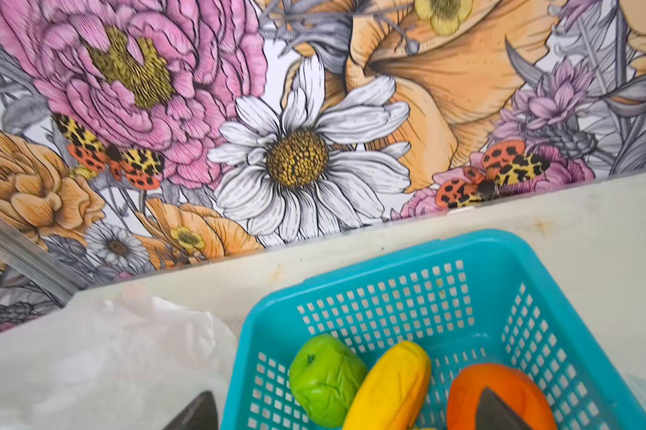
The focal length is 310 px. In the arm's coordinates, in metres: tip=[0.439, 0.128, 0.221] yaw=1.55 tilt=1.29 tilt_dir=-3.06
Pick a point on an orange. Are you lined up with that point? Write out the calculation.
Orange: at (505, 380)
Where the gripper would land if lowered straight down: below the picture
Gap right in the picture ~ 0.068 m
Gap up in the picture ~ 0.054 m
Picture right, in the arm's axes = (cos(yaw), sin(yaw)) = (cos(1.55), sin(1.55)) = (0.021, 1.000)
Picture up, in the arm's axes = (-sin(yaw), cos(yaw)) = (-1.000, 0.021)
Move = gap right * picture right + gap up * picture up = 0.068 * (0.021, 1.000) + 0.054 * (-1.000, 0.021) = (-0.053, 0.069) m
Goal = tip + move = (0.439, 0.128) + (-0.053, 0.069) = (0.386, 0.197) m
Distance to move = sqrt((-0.053)**2 + 0.069**2) = 0.087 m
Lined up (within 0.02 m)? 0.087 >= 0.02, so no
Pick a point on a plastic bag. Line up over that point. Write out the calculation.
Plastic bag: at (45, 405)
Where the gripper would land if lowered straight down: below the picture
Gap right in the picture ~ -0.230 m
Gap up in the picture ~ 0.043 m
Picture right, in the arm's axes = (cos(yaw), sin(yaw)) = (cos(1.55), sin(1.55)) = (0.021, 1.000)
Picture up, in the arm's axes = (-sin(yaw), cos(yaw)) = (-1.000, 0.021)
Move = gap right * picture right + gap up * picture up = -0.230 * (0.021, 1.000) + 0.043 * (-1.000, 0.021) = (-0.048, -0.229) m
Goal = tip + move = (0.439, 0.128) + (-0.048, -0.229) = (0.391, -0.101) m
Distance to move = sqrt((-0.048)**2 + (-0.229)**2) = 0.234 m
Lined up before moving (within 0.02 m)? 0.234 >= 0.02, so no
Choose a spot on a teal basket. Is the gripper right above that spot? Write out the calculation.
Teal basket: at (465, 294)
Where the gripper would land if lowered straight down: below the picture
Gap right in the picture ~ 0.063 m
Gap up in the picture ~ 0.139 m
Picture right, in the arm's axes = (cos(yaw), sin(yaw)) = (cos(1.55), sin(1.55)) = (0.021, 1.000)
Picture up, in the arm's axes = (-sin(yaw), cos(yaw)) = (-1.000, 0.021)
Move = gap right * picture right + gap up * picture up = 0.063 * (0.021, 1.000) + 0.139 * (-1.000, 0.021) = (-0.138, 0.066) m
Goal = tip + move = (0.439, 0.128) + (-0.138, 0.066) = (0.301, 0.194) m
Distance to move = sqrt((-0.138)**2 + 0.066**2) = 0.153 m
Lined up (within 0.02 m)? 0.153 >= 0.02, so no
